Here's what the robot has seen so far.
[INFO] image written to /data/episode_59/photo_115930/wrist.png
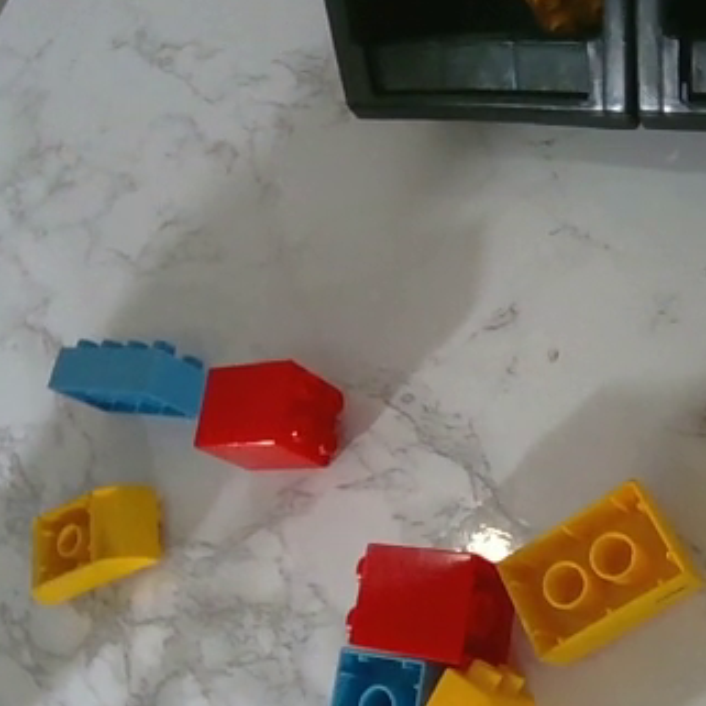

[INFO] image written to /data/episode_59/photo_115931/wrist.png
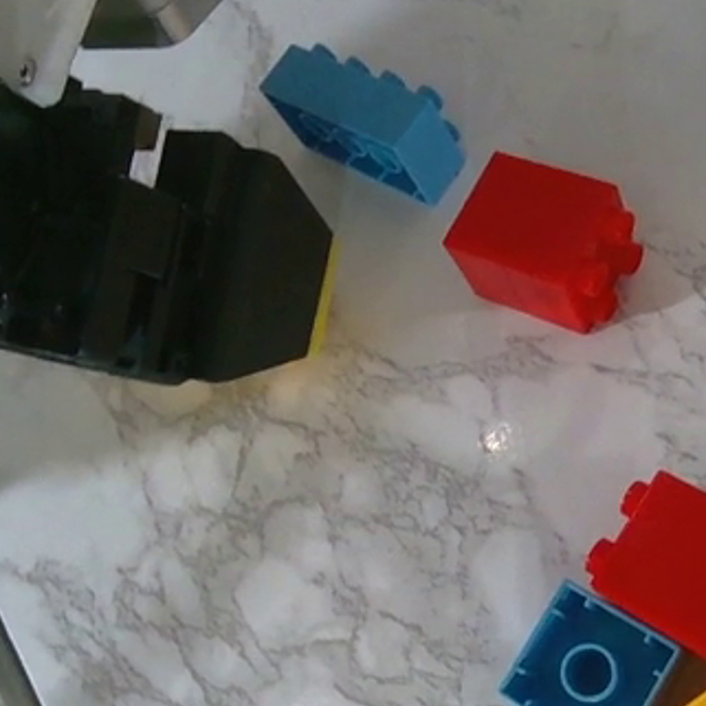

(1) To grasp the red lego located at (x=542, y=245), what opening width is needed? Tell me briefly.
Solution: Around 0.052m, I'd say.
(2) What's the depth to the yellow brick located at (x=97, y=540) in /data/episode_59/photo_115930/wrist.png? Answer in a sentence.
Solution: It's about 0.337m away.
